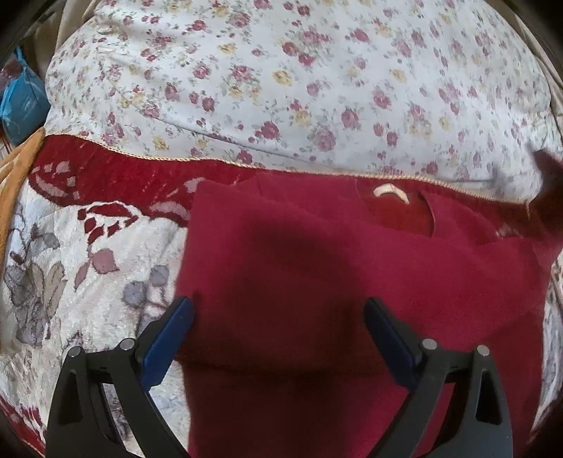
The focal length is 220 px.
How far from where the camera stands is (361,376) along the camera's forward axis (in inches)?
3.96

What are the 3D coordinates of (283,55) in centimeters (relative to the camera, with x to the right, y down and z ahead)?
(0.7, -25.1, 22.4)

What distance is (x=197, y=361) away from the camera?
103mm

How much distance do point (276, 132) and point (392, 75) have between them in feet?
0.66

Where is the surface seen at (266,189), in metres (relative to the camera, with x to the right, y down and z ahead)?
(-0.012, -0.048, 0.216)

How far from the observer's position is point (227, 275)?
5.23 inches

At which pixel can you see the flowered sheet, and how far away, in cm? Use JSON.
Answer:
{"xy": [281, 88], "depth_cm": 24.2}

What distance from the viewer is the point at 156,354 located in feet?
0.22

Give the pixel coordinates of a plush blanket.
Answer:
(70, 282)

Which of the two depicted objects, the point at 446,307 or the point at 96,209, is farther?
the point at 96,209

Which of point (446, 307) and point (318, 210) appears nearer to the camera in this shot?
point (446, 307)

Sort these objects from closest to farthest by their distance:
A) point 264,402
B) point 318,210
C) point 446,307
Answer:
point 264,402, point 446,307, point 318,210

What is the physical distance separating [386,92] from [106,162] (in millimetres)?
439

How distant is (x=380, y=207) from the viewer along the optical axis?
215mm

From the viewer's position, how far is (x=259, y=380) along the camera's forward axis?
10.1 cm

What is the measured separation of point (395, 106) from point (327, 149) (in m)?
0.13

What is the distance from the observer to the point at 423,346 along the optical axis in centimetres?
6.2

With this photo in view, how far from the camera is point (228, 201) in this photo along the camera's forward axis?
16.7 cm

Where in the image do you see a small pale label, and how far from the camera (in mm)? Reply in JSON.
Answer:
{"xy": [383, 190], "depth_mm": 235}

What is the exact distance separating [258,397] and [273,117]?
0.30 m
